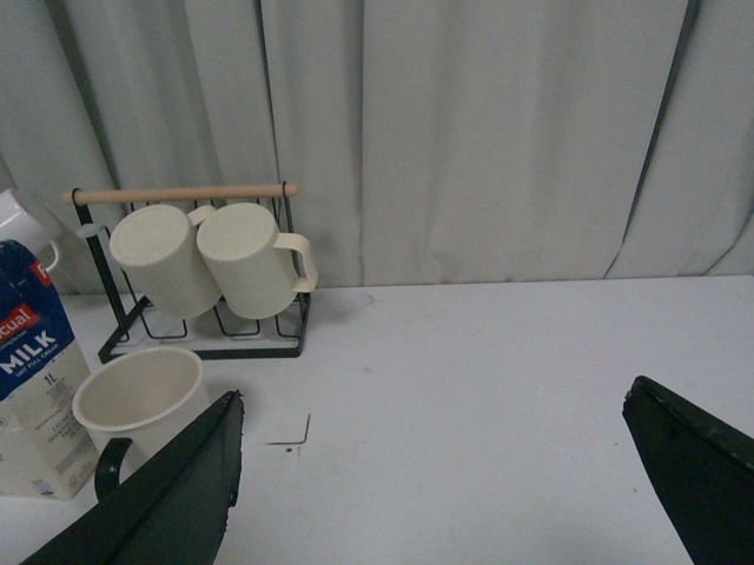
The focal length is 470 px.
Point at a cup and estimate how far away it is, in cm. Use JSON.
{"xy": [244, 250], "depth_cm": 42.7}
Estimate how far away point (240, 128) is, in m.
0.504
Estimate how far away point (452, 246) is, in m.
0.618
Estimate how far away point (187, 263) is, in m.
0.441
